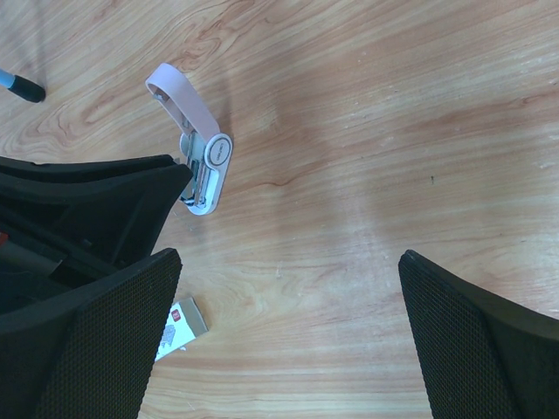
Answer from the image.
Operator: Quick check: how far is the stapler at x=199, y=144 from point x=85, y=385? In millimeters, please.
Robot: Around 196 millimetres.
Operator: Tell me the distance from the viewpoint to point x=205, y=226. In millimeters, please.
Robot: Around 297 millimetres.
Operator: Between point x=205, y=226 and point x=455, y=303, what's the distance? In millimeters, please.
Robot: Around 228 millimetres.
